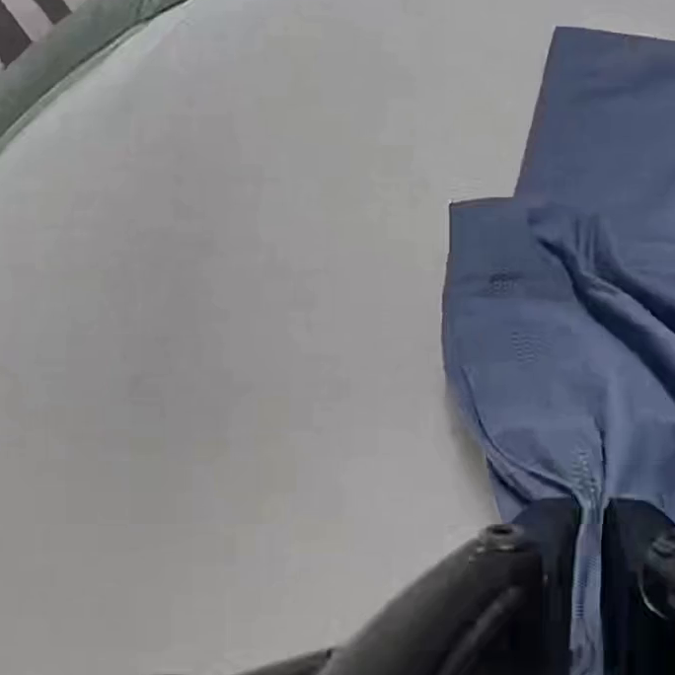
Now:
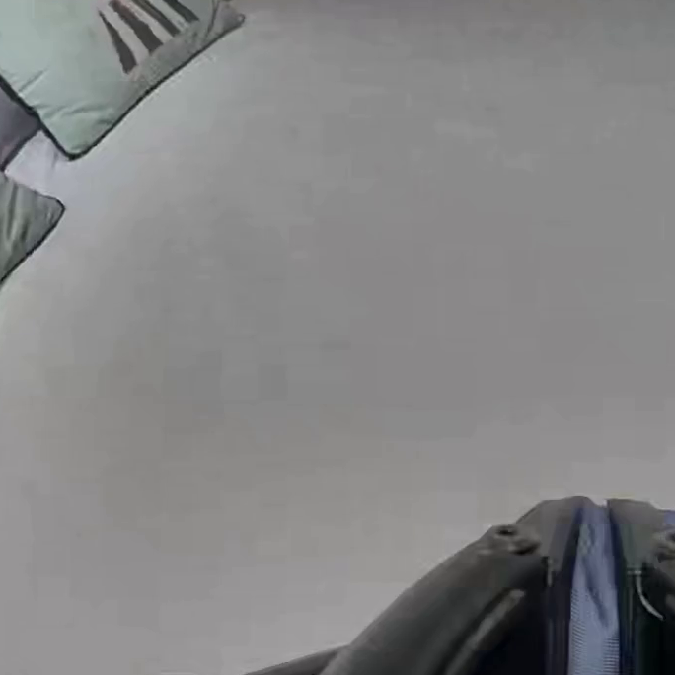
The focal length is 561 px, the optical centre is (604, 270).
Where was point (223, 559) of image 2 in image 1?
[383, 160]
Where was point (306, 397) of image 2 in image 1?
[477, 73]
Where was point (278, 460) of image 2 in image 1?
[448, 104]
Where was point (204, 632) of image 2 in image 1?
[350, 208]
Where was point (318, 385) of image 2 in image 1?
[488, 67]
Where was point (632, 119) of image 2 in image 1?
out of view
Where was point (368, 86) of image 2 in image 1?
out of view
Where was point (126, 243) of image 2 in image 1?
out of view
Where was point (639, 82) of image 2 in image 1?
out of view
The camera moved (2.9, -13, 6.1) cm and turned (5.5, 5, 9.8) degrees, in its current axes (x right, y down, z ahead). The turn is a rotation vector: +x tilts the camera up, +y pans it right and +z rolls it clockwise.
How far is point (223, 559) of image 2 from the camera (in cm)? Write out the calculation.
In image 1: (383, 160)
Lens distortion: too large to triangulate
Estimated depth ≈ 18.0 cm
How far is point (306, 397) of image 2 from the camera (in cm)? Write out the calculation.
In image 1: (477, 73)
Lens distortion: too large to triangulate
Estimated depth ≈ 24.5 cm
